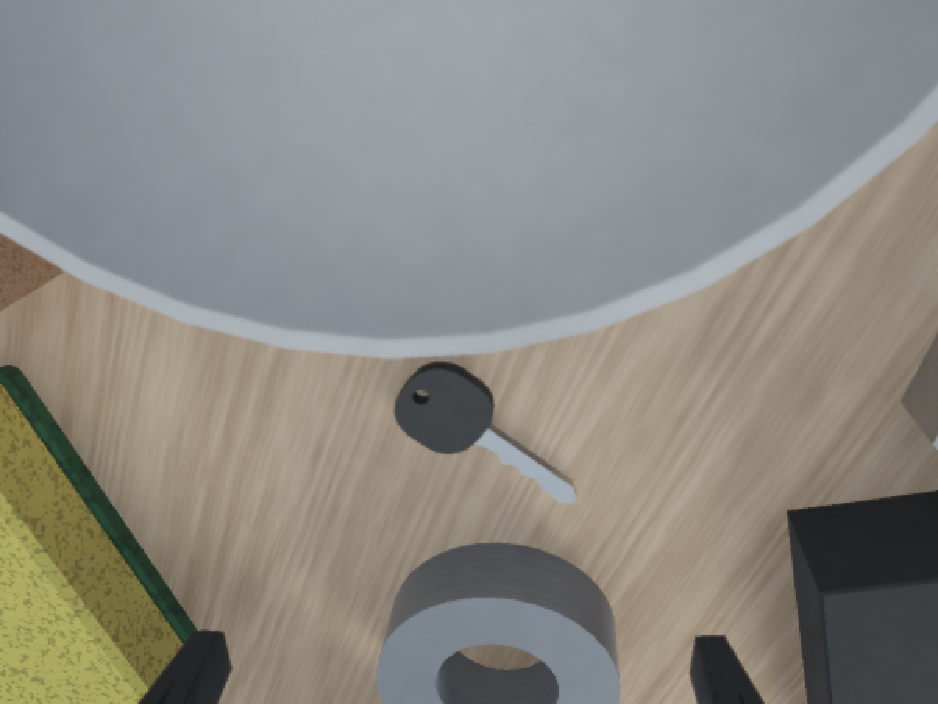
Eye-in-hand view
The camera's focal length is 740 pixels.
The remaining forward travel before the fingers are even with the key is 5 cm.
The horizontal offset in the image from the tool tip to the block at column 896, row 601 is 9 cm right.
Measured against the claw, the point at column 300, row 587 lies left.
